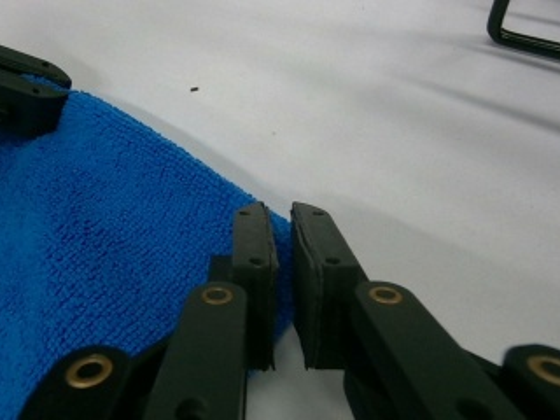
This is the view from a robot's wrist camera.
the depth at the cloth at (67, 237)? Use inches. The depth of the cloth at (67, 237) is 4.2 inches.
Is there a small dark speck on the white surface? Yes, there is a small dark speck on the white surface.
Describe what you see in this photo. Black gripper jaws reach in from the bottom, close to the edge of a blue textured cloth on a white surface. Another black gripper-like part is at the left edge, by the cloth's upper corner. Part of a dark, thin-framed object shows in the top right corner.
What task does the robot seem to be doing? It seems to be handling a cloth, perhaps to fold or spread it.
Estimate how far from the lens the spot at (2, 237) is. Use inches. From where the picture was taken, the spot at (2, 237) is about 4.7 inches away.
